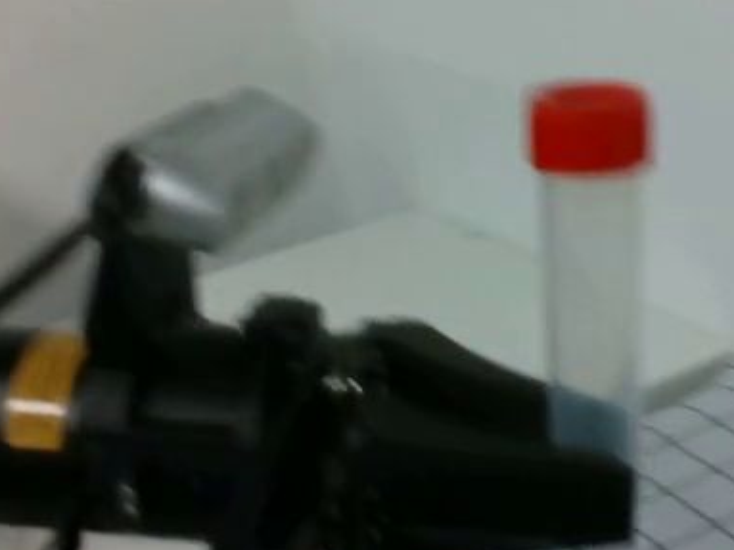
What's the camera-distance offset of the point at (137,64) beyond the point at (696,407)?
=> That's about 0.607 m.
distance camera the point at (665,255)
=> It's about 0.888 m away.
closest to cam between the point at (207,424) and the point at (412,135)?
=> Looks like the point at (207,424).
Along the viewing direction, how far away is the point at (330,45)?
=> Looks like 1.368 m.
If I'm looking through this camera, how far away is the point at (690,527)?
=> Maybe 0.639 m.
If you stretched a string from the point at (330,45) straight to the point at (665,255), how long would it be?
=> Just about 0.608 m.
Please determine how far apart the point at (412,135) and the point at (207,424) are.
=> Somewhere around 0.982 m.
